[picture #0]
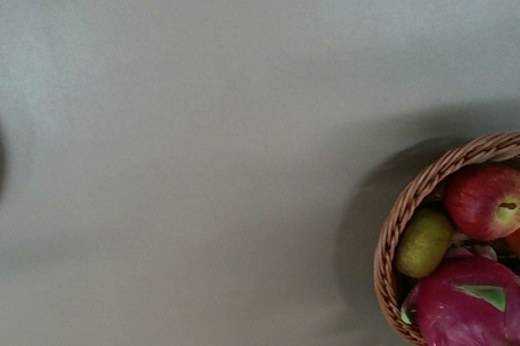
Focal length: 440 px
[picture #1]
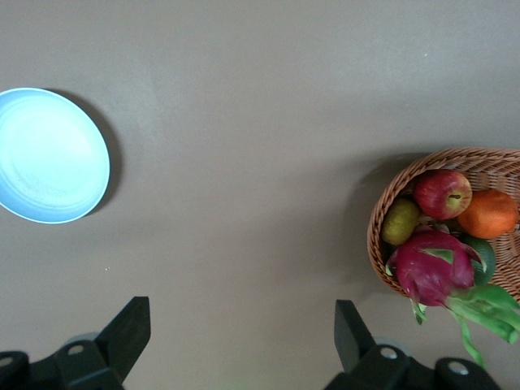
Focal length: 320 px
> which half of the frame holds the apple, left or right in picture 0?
Right
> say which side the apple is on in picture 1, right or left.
Right
